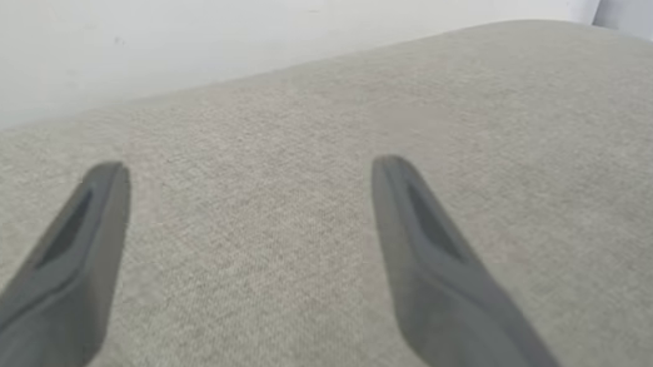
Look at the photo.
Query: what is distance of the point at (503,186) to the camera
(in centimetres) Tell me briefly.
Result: The point at (503,186) sits 26.4 centimetres from the camera.
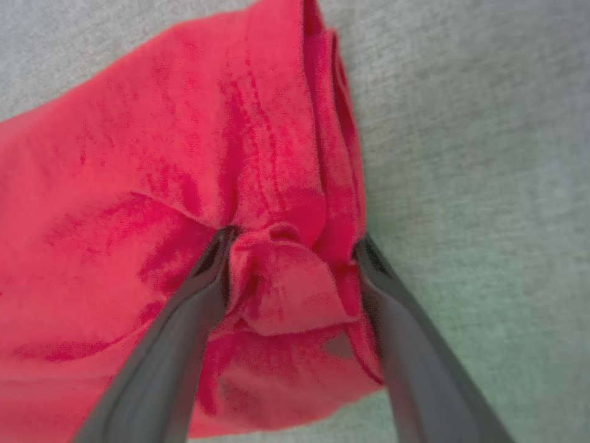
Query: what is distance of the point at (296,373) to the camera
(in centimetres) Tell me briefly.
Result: The point at (296,373) sits 9.4 centimetres from the camera.
